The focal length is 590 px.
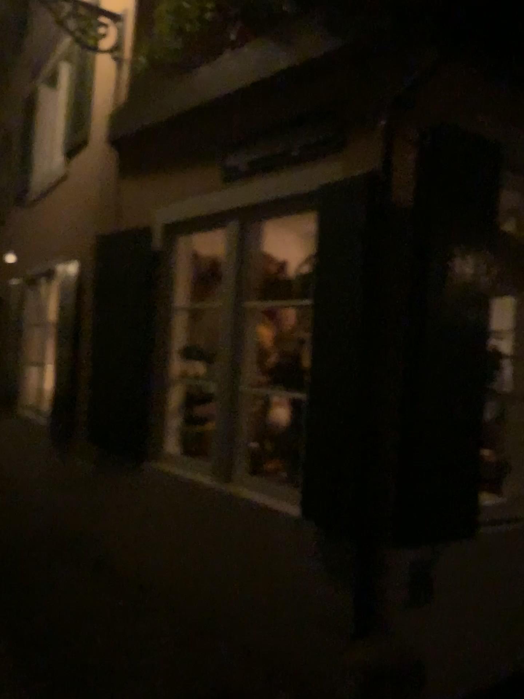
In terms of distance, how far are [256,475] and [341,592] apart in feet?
3.04

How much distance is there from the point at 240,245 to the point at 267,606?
75.0 inches

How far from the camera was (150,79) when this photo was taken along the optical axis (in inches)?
158

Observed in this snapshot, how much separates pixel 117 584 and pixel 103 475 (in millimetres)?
842

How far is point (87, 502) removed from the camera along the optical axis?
14.6 feet

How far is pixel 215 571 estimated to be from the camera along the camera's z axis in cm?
324

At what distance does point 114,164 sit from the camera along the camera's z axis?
14.6 feet

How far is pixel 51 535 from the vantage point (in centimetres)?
471

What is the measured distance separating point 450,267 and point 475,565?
135 centimetres

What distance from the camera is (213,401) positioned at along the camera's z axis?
3.51m

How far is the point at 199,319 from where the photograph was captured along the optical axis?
420cm

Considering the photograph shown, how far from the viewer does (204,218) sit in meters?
3.56

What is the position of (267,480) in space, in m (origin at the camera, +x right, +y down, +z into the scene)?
(0.03, 0.74, 3.17)

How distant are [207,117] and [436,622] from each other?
2908mm

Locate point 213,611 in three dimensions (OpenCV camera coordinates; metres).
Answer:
(-0.26, 1.46, 3.22)

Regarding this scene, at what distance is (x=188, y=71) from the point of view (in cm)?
355

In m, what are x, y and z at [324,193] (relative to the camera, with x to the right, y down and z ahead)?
(0.30, -0.69, 2.76)

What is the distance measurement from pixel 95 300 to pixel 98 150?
1325mm
